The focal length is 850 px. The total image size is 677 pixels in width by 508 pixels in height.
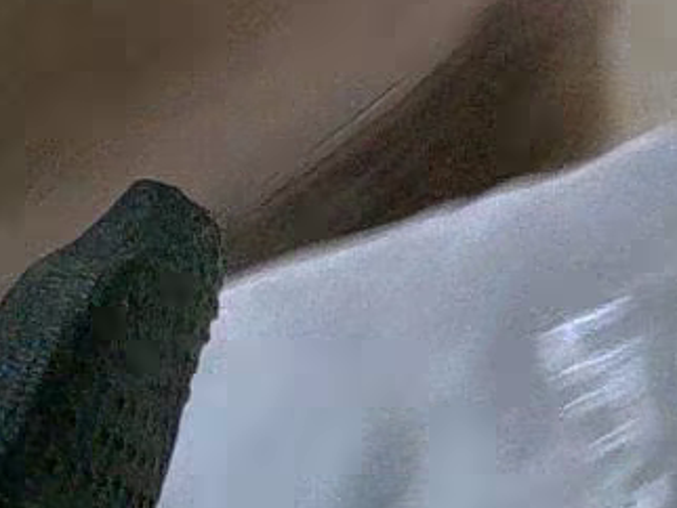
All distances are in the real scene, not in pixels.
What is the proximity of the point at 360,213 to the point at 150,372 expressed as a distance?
282 millimetres

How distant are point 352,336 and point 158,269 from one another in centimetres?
20.2

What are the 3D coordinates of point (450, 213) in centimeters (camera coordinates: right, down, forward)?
(3.9, -1.4, 29.3)

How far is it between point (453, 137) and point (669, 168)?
4.77 inches

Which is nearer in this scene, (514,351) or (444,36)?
(514,351)

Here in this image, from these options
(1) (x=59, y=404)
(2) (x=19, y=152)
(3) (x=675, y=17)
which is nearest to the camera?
(1) (x=59, y=404)

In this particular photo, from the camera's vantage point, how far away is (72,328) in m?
0.071

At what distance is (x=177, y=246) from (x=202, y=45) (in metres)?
0.263

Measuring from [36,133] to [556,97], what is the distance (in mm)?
246

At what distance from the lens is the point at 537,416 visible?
0.273 meters

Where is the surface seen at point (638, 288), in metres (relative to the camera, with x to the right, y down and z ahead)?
(0.097, 0.012, 0.272)

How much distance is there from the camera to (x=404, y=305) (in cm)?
28.3

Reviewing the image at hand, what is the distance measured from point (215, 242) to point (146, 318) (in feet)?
0.074

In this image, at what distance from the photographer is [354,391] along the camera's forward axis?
281 millimetres

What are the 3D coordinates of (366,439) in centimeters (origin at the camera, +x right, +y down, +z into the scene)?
(0.9, 5.9, 27.9)

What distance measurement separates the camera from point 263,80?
33.5cm

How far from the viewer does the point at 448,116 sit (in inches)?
14.51

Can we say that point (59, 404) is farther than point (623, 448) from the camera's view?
No

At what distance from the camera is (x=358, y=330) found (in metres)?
0.285

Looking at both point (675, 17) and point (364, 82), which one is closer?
point (364, 82)

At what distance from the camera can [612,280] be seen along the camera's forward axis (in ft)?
0.888

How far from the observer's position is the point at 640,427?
278 mm

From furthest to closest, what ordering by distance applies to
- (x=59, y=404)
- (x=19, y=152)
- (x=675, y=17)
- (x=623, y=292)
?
(x=675, y=17) → (x=19, y=152) → (x=623, y=292) → (x=59, y=404)
